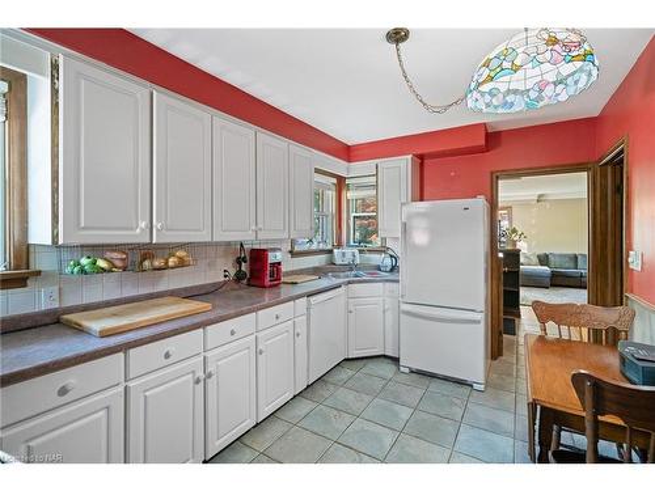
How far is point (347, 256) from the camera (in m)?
3.449
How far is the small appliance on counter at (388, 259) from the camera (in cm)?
341.6
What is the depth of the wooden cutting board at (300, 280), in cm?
280.5
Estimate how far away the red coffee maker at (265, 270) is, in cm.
244.5
